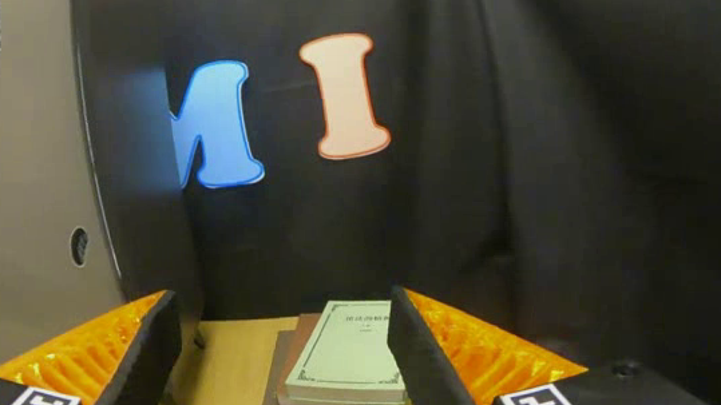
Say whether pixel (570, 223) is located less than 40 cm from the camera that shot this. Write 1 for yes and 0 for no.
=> 0
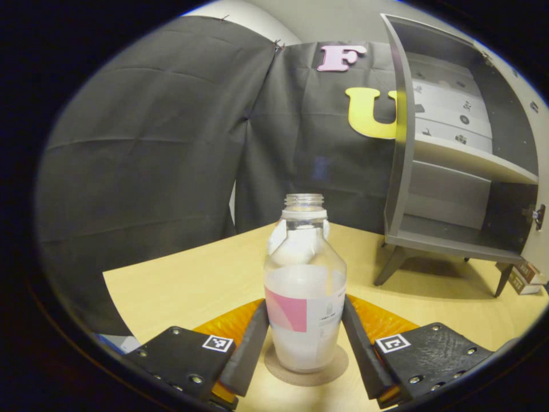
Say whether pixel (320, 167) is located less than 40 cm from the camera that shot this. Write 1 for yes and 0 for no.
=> 0
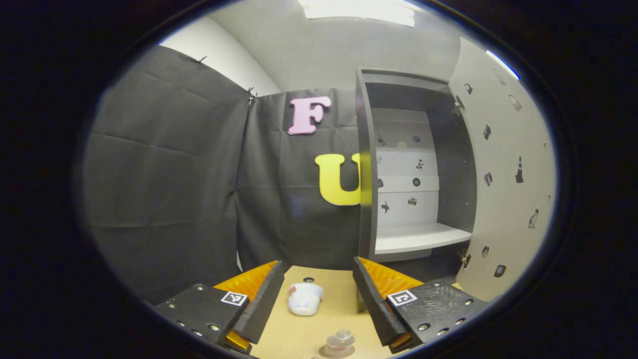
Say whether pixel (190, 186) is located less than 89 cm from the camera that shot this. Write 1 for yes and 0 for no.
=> 1
